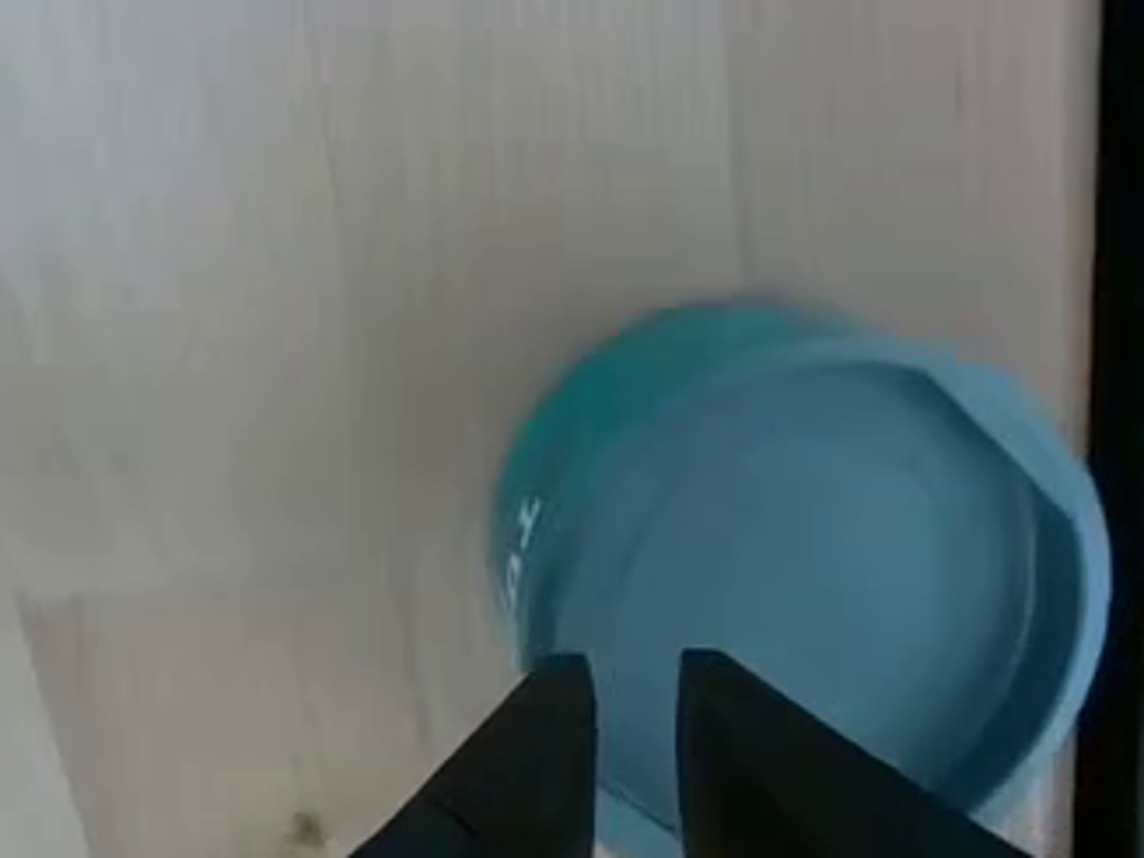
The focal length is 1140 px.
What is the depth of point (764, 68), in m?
0.133
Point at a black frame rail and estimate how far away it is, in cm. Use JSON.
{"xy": [1138, 386], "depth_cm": 15.3}
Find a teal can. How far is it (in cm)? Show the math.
Position in the image: (809, 576)
Edge pixels: (515, 633), (1098, 498)
Apparent span = √((1098 − 515)² + (633 − 498)²) = 598 px
Actual span ≈ 6.5 cm
Depth = focal length × actual span ÷ apparent span = 1140 × 6.5 ÷ 598 = 12.4 cm
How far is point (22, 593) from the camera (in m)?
0.136
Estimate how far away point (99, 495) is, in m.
0.134
